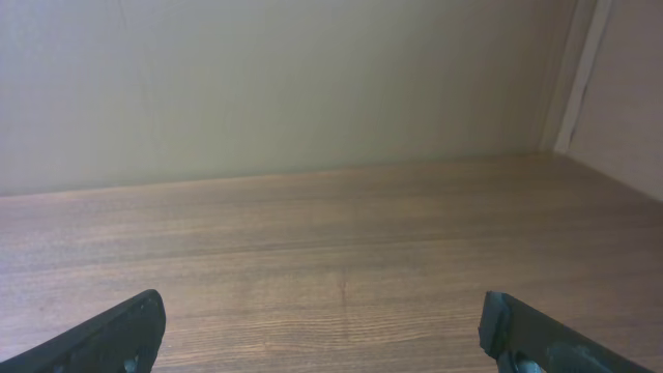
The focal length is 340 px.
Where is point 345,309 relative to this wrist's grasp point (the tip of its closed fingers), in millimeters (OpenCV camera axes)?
(17, 87, 235)

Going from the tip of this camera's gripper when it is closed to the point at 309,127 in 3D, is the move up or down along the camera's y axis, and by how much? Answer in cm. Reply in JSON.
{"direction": "up", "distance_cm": 14.0}

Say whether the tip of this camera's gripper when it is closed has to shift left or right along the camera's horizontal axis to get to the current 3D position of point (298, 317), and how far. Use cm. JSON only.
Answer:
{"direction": "left", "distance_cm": 2.8}

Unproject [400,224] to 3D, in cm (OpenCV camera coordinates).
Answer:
(9.9, 5.3, 46.0)

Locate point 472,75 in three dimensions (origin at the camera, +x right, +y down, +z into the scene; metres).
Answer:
(0.262, -0.200, 0.605)

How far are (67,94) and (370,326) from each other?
0.595 metres

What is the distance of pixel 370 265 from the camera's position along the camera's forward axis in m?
0.387

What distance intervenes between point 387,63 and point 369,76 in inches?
1.49

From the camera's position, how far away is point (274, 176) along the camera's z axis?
2.031 ft

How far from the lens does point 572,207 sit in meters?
0.479

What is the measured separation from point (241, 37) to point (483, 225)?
0.463 meters

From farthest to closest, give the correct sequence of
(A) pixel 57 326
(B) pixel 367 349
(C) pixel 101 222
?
1. (C) pixel 101 222
2. (A) pixel 57 326
3. (B) pixel 367 349

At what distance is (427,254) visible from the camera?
0.400 m

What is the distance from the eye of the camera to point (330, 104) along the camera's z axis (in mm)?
601

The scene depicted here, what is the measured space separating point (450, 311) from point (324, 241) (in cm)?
17.2

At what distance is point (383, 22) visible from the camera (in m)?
0.552

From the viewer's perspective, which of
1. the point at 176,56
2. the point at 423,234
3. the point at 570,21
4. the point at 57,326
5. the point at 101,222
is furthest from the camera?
the point at 570,21

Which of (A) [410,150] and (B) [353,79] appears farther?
(A) [410,150]

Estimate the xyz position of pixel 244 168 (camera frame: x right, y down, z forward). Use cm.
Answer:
(-15.7, -3.2, 63.4)

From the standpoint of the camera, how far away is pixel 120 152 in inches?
23.51

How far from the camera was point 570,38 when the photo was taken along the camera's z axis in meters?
0.594

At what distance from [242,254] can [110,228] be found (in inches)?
8.79

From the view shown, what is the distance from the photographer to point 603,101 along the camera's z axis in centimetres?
57.6

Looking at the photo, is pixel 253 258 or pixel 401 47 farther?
pixel 401 47

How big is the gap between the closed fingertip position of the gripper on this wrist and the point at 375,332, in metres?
0.236

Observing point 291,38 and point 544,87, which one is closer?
point 291,38

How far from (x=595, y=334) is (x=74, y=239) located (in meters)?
0.613
